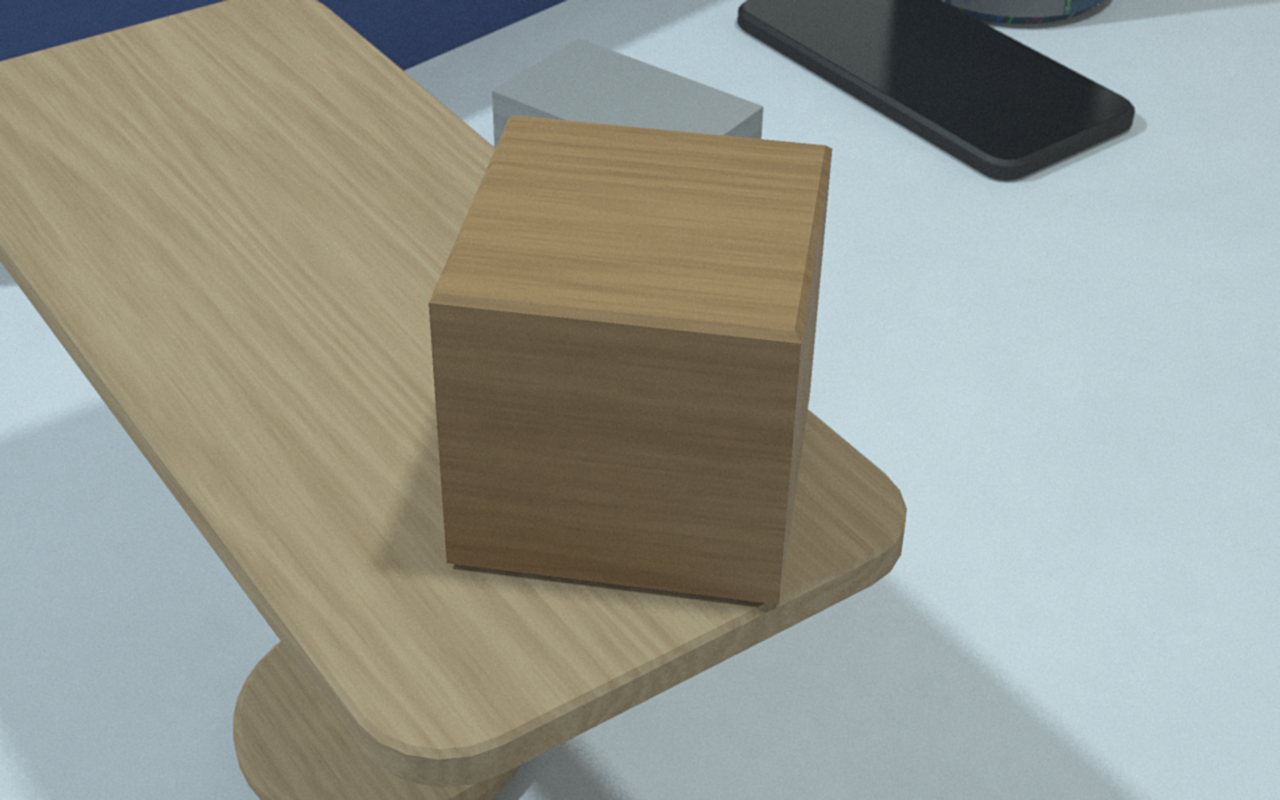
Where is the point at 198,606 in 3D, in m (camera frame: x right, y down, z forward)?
(-0.109, 0.051, 0.459)

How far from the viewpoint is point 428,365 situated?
32.8 cm

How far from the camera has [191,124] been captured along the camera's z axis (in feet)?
1.285

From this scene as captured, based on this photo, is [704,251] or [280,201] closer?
[704,251]

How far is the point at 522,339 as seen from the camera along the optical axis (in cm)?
25.7

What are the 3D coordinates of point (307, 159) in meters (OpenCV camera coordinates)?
(-0.068, -0.049, 0.381)

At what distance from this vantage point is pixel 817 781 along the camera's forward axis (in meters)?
0.418

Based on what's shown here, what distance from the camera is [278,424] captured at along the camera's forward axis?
1.032 feet

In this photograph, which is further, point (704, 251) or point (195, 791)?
point (195, 791)

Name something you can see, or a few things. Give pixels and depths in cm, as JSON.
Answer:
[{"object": "phone", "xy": [945, 79], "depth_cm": 65.6}]

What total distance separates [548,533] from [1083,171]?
39.4 cm

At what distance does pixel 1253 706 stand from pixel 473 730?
245 mm

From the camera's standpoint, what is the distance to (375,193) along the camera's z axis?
0.372 m

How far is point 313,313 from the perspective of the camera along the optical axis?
34.0 cm

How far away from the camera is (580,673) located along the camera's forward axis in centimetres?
27.1

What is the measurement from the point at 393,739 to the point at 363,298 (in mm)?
107

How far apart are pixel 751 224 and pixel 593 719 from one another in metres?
0.076

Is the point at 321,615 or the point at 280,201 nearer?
the point at 321,615
